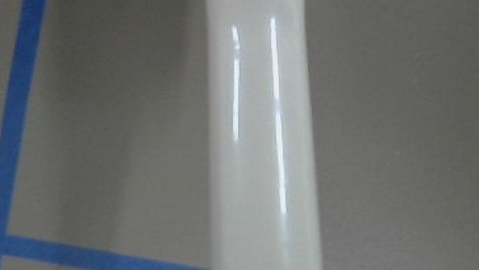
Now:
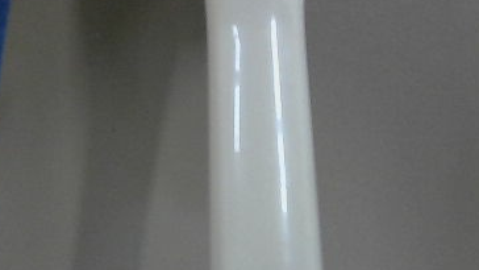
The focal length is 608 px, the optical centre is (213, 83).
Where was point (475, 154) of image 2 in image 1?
out of view
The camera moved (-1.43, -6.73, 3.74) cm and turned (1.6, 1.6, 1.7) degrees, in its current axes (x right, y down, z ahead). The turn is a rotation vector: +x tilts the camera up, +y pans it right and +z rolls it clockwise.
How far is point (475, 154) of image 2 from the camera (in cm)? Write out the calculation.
Match in image 1: out of view, so can't triangulate
Depth ≈ 23.9 cm
